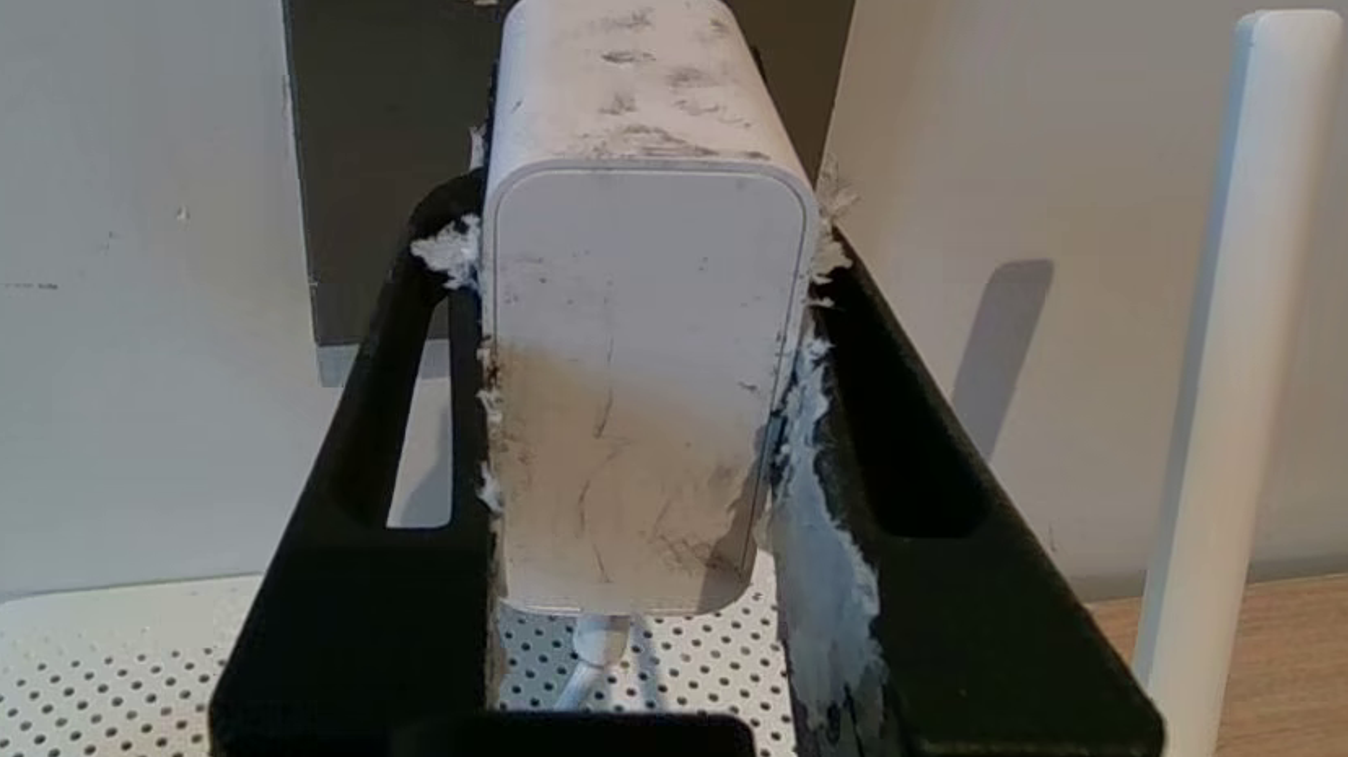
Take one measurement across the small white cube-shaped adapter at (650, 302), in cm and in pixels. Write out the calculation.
Real size: about 2.9 cm
Opposite edges: (484, 297), (803, 308)
Size in the image = sqrt((803 - 484)^2 + (308 - 297)^2) = 319 px
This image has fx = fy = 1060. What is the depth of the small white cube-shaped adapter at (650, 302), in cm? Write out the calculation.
Depth = focal length * real size / size in the image = 1060 * 2.9 / 319 = 9.6 cm
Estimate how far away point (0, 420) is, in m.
0.188
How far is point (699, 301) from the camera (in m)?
0.097
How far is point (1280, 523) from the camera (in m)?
0.253
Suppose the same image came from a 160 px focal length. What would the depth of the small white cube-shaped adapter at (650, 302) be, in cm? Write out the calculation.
Depth = focal length * real size / size in the image = 160 * 2.9 / 319 = 1.5 cm
